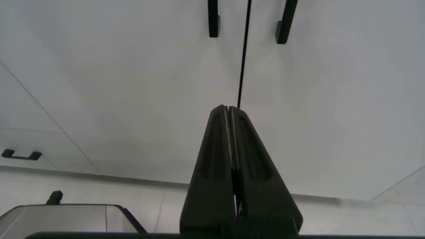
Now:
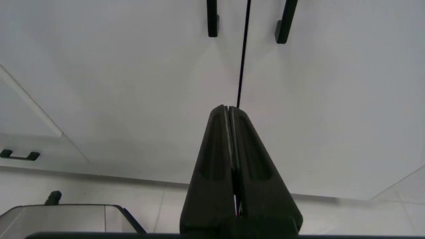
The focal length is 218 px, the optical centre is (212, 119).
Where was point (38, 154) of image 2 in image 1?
[40, 154]
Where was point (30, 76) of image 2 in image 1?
[32, 76]
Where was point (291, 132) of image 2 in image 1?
[291, 132]
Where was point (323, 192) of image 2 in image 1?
[324, 193]
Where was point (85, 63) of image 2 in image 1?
[86, 63]
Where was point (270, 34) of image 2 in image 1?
[270, 35]
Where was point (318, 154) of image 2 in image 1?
[318, 154]
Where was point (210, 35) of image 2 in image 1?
[211, 35]
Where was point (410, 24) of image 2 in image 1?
[410, 25]
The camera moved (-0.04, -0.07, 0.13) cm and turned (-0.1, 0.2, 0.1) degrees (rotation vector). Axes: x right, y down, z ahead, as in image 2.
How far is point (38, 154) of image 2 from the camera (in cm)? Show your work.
Match in image 1: (40, 154)
Lens distortion: small
Corrected for the turn = (40, 154) rotated by (0.1, -0.2, -0.1) degrees = (39, 154)
Disparity in x = 39 - 38 = 1 px, too small to triangulate
Depth: about 60.2 cm
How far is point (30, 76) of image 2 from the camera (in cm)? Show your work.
Match in image 1: (32, 76)
Lens distortion: small
Corrected for the turn = (32, 76) rotated by (0.1, -0.2, -0.1) degrees = (31, 76)
Disparity in x = 31 - 30 = 1 px, too small to triangulate
Depth: about 35.7 cm
